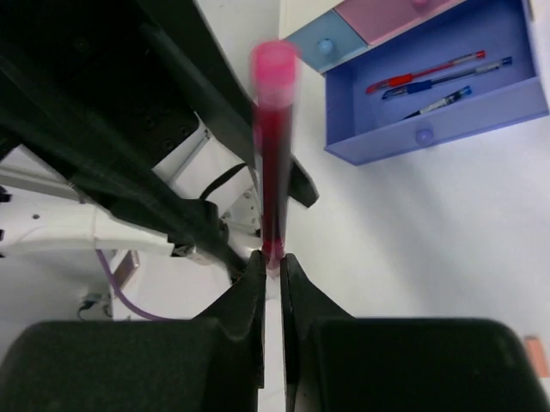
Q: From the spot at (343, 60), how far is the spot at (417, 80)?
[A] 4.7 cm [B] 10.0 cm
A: B
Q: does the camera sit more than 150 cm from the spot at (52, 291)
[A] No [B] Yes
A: A
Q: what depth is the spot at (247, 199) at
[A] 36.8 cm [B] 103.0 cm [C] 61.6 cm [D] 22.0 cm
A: C
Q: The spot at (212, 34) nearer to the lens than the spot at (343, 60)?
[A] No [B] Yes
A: B
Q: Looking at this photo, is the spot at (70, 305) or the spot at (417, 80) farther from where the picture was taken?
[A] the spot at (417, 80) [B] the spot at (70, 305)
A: B
